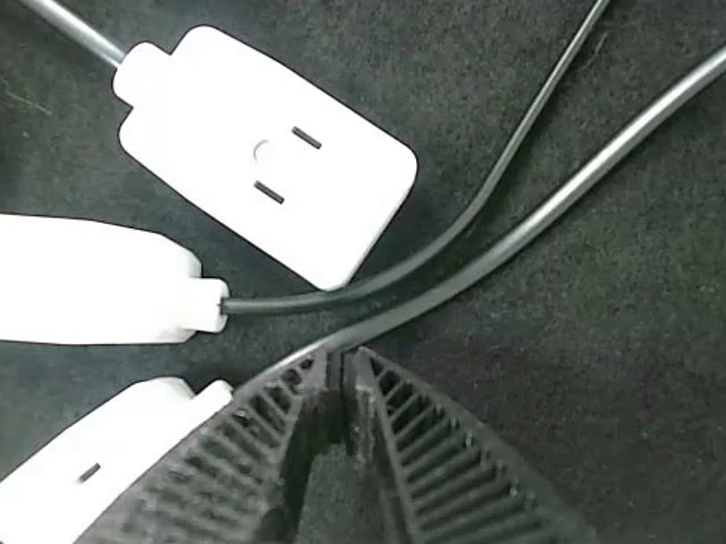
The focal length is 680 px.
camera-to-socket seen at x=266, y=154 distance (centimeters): 12.2
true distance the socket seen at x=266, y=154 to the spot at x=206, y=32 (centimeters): 2.7
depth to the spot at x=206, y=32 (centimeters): 12.7
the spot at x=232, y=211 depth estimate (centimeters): 12.2
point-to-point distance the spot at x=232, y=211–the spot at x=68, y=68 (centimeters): 5.5
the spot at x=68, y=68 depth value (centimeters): 14.5
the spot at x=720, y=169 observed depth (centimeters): 13.1
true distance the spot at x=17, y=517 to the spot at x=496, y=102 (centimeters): 11.9
